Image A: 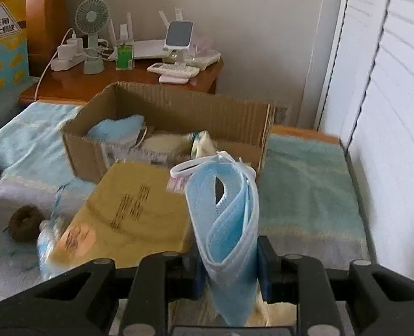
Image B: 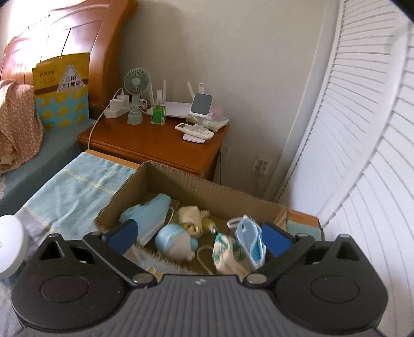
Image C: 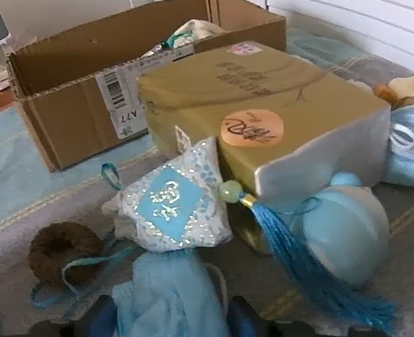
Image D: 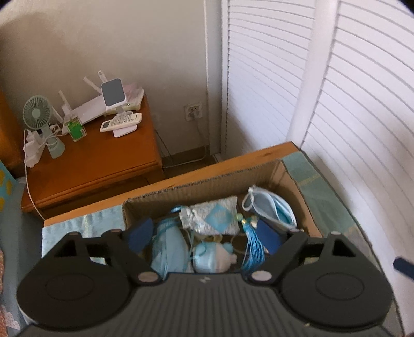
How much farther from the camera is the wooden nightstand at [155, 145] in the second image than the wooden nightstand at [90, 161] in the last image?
0.117 m

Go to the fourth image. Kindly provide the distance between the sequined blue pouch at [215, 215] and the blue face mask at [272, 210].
0.075 m

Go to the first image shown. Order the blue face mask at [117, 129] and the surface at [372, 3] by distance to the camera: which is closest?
The blue face mask at [117, 129]

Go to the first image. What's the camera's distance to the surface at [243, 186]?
0.136 m

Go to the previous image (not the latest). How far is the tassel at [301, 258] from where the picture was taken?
0.143 m

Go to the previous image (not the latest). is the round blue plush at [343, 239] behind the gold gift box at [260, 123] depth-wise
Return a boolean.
False

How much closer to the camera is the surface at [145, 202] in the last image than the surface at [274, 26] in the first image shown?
0.625 m

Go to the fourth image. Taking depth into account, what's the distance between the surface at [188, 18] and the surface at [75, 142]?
0.593 m

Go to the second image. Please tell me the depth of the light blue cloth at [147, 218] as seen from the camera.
0.242 m

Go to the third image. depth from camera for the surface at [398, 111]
0.195 m

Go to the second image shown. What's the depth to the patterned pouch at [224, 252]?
0.205 m

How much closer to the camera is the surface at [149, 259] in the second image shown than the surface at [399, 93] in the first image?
0.096 m

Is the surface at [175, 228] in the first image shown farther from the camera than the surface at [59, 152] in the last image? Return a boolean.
False

